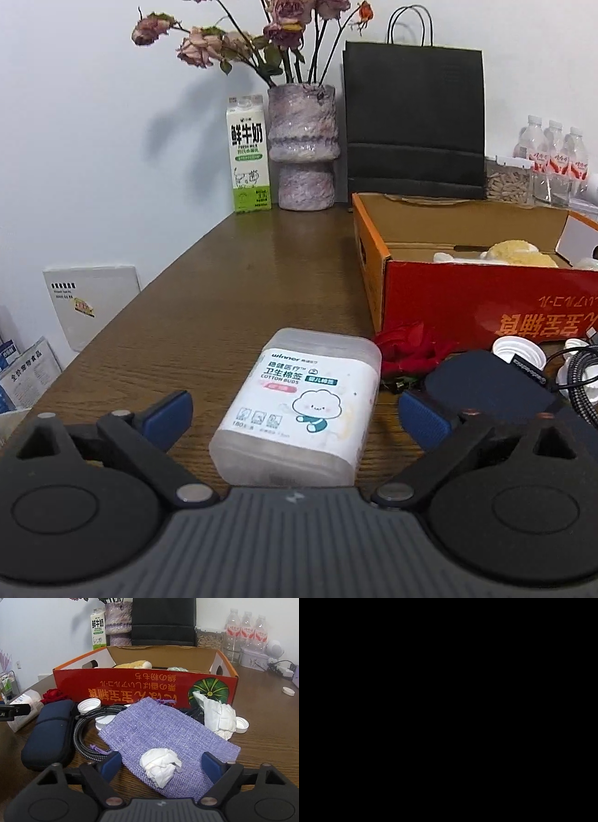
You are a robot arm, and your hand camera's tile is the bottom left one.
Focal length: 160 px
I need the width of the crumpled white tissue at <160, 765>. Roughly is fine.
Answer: approximately 37 millimetres
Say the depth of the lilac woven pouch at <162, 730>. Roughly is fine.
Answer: approximately 188 millimetres
